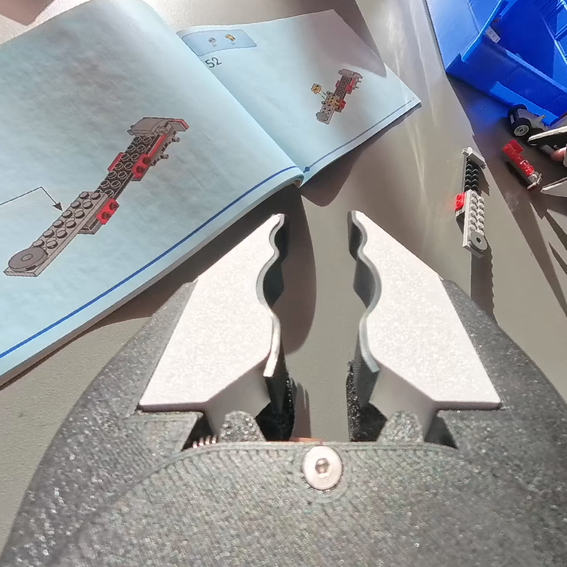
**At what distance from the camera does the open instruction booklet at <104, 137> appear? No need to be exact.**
From the viewpoint of this photo, the open instruction booklet at <104, 137> is 6 inches away.

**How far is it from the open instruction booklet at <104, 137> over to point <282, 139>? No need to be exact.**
The open instruction booklet at <104, 137> and point <282, 139> sit about 4 inches from each other.

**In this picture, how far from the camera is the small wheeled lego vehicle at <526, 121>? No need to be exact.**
The photo places the small wheeled lego vehicle at <526, 121> at a depth of 13 inches.

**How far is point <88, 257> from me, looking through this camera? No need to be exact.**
Looking through the camera, point <88, 257> is about 6 inches away.

